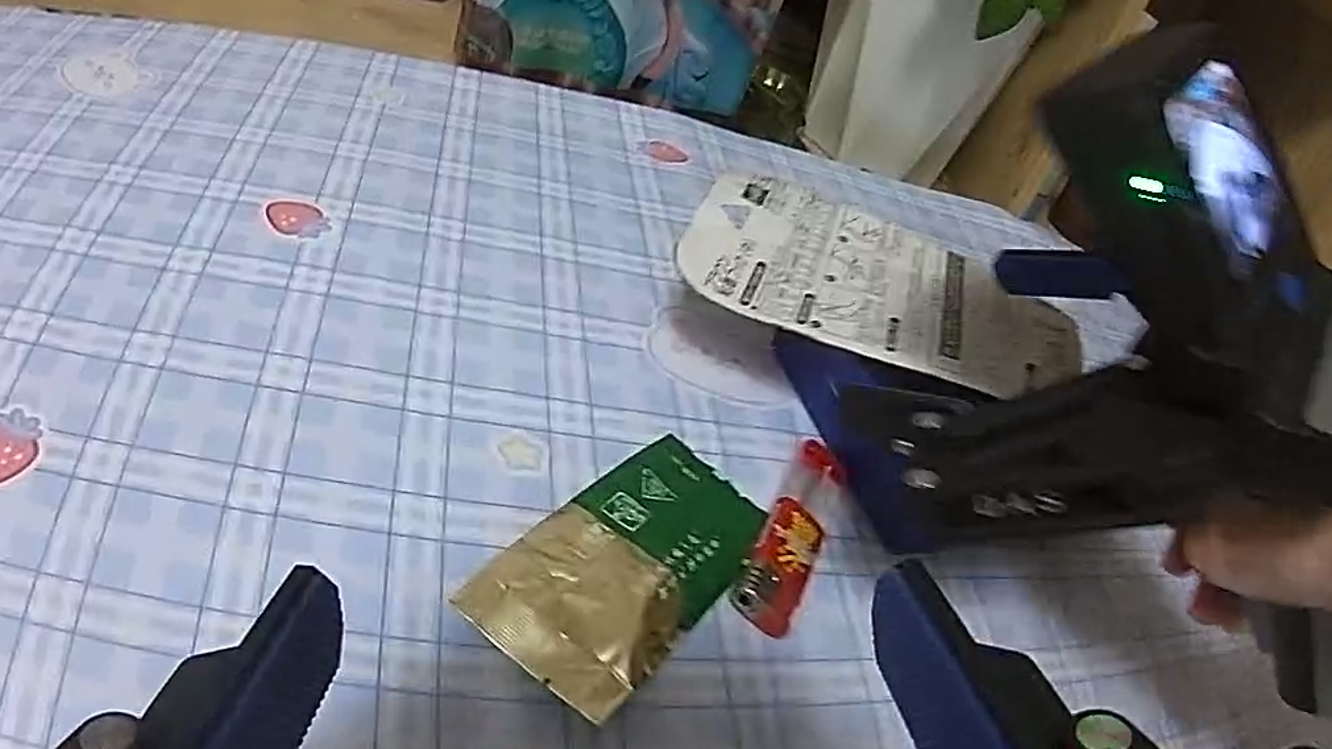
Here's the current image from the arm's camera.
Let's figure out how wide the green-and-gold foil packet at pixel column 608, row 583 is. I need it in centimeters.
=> 5.4 centimeters.
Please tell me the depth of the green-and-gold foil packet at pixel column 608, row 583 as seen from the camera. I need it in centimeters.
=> 22.7 centimeters.
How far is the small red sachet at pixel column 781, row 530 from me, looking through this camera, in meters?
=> 0.263 meters.
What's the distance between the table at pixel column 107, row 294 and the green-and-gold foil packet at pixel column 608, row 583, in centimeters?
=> 20.8 centimeters.
